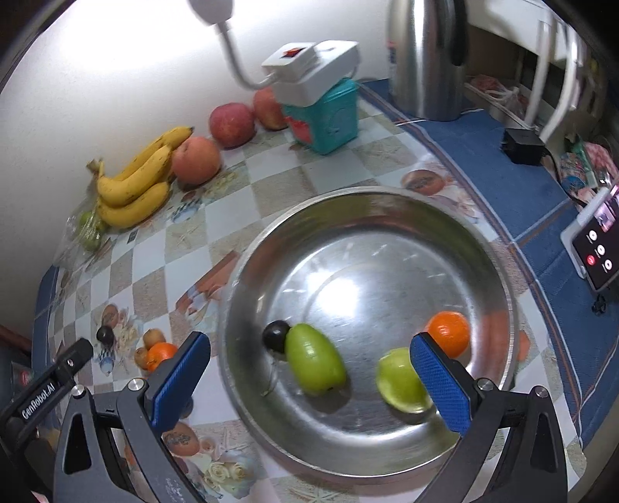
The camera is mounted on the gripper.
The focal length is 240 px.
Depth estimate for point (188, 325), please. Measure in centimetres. 21.4 cm
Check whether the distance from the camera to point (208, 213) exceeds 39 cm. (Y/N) N
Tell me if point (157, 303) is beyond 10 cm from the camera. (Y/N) Y
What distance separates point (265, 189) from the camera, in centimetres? 26.5 cm
